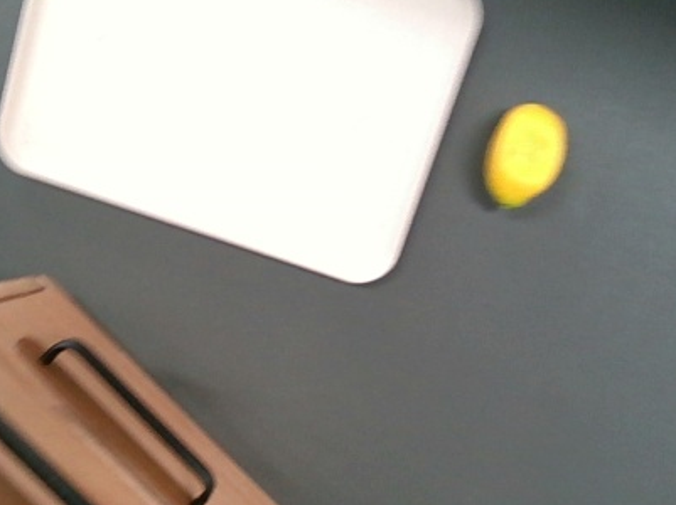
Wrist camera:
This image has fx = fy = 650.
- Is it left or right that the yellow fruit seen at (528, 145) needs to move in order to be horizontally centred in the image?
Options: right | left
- left
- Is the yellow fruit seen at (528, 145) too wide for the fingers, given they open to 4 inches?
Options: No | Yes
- No
